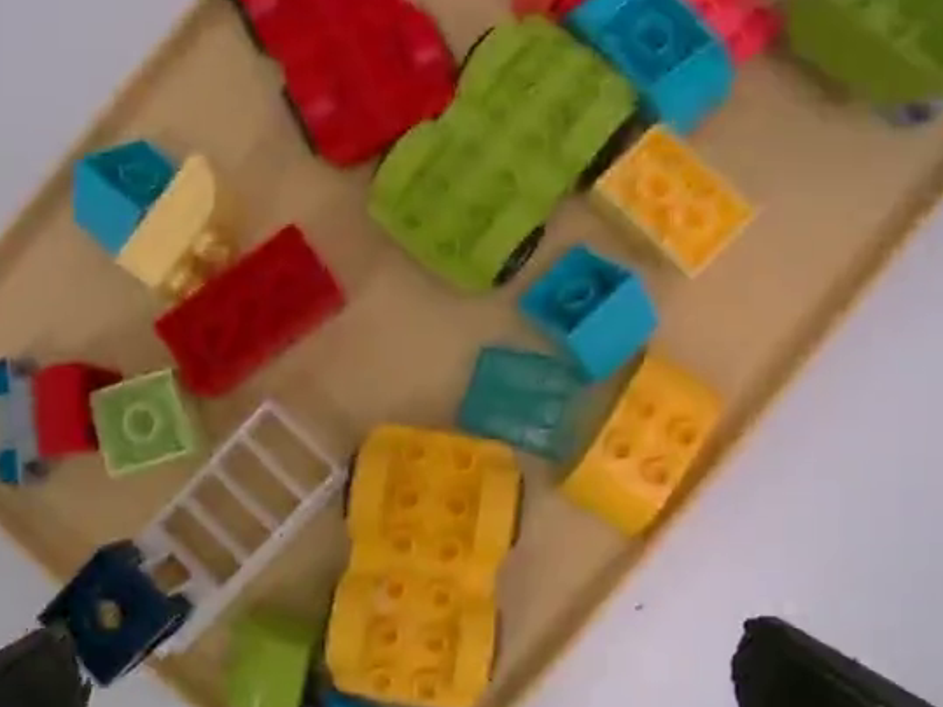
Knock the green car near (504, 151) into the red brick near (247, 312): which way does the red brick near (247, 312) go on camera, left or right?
Left.
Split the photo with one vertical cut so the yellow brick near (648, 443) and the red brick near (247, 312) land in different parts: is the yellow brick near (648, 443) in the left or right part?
Right.
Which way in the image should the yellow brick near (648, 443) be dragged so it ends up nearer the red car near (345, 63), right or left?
Left.
